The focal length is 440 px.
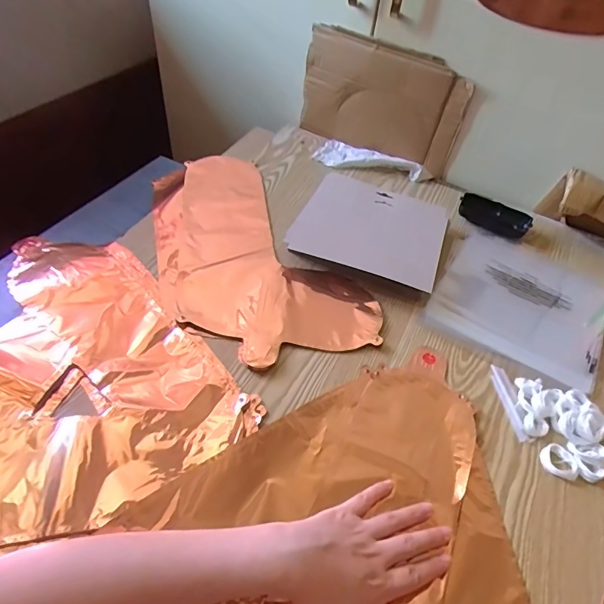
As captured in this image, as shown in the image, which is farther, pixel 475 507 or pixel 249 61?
pixel 249 61

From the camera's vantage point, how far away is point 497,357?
53.5 cm

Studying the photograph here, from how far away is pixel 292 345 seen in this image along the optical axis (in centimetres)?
51.4

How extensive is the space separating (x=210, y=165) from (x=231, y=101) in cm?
53.8

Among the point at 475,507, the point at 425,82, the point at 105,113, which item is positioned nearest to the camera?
the point at 475,507

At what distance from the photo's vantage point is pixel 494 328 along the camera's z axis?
0.562 m

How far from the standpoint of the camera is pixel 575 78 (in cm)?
62.7

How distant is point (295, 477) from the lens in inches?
16.29

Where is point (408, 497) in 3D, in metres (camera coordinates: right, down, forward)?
(0.101, 0.185, 0.416)

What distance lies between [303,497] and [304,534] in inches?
2.51

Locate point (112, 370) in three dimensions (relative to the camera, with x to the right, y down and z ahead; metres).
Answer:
(-0.203, 0.073, 0.471)

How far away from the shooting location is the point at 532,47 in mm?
621

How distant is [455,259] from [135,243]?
457 millimetres

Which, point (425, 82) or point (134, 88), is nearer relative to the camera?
point (425, 82)

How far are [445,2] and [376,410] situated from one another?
1.910ft

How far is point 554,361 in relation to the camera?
0.529m

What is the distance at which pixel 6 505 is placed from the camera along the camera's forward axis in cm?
38.0

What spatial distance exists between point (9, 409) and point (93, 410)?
3.26 inches

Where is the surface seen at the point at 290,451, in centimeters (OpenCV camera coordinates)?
(-1.1, 14.6, 42.9)

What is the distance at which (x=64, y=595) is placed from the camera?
280 millimetres

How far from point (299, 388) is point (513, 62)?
1.853 ft

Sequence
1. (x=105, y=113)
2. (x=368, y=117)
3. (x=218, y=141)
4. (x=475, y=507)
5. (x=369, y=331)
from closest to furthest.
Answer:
(x=475, y=507) < (x=369, y=331) < (x=368, y=117) < (x=105, y=113) < (x=218, y=141)

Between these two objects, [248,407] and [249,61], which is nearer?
[248,407]
